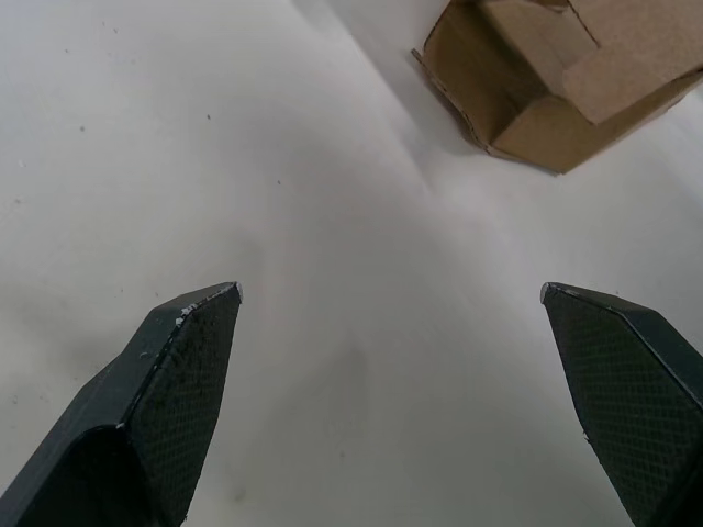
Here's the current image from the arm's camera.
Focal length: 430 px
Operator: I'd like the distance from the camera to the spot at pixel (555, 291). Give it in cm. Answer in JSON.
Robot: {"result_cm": 9.8}
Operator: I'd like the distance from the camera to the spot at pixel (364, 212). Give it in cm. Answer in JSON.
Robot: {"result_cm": 14.8}
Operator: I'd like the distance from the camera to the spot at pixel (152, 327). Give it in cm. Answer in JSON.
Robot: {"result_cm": 7.0}
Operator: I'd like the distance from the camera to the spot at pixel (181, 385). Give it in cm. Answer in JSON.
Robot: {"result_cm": 6.8}
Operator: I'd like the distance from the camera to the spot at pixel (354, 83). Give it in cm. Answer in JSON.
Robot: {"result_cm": 17.4}
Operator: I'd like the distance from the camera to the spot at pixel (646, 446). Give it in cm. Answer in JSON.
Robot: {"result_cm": 6.5}
